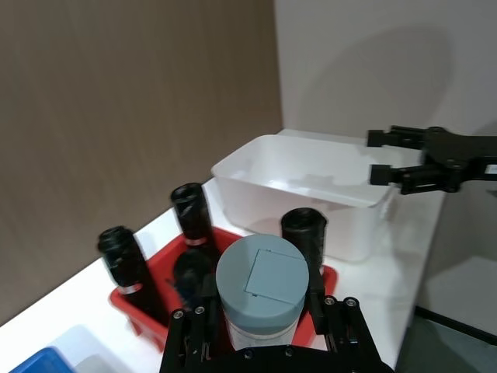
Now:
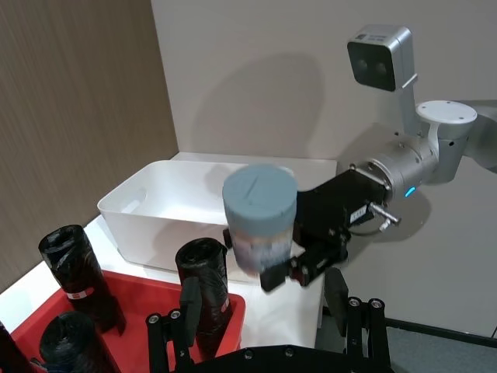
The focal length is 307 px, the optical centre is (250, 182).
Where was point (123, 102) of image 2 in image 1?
[239, 78]
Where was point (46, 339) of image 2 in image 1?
[178, 266]
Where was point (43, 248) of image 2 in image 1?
[174, 198]
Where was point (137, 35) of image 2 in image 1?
[256, 13]
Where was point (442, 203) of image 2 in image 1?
out of view
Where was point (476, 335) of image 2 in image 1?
out of view
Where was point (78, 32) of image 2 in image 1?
[207, 13]
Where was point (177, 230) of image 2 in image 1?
[280, 199]
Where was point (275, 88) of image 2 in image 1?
[393, 66]
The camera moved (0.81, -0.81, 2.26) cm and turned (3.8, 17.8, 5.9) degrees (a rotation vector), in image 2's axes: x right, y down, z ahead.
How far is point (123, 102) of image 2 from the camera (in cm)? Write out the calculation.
In image 1: (239, 78)
Lens distortion: small
Corrected for the turn = (239, 78) rotated by (-3.8, -17.8, -5.9) degrees = (130, 101)
Disparity in x = 130 − 123 = 7 px, too small to triangulate
Depth ≈ 72.4 cm
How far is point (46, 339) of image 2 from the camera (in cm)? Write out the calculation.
In image 1: (178, 266)
Lens distortion: small
Corrected for the turn = (178, 266) rotated by (-3.8, -17.8, -5.9) degrees = (75, 315)
Disparity in x = 75 − 46 = 29 px
Pixels from centre = 75 − 250 = -175 px
Depth = (focal length × move right − pixels from centre × move ahead) ÷ disparity = (307 × 0.81 − (-175) × 2.26) ÷ 29 = (248.67 − (-395.5)) ÷ 29 = 644.17 ÷ 29 = 22.2 cm
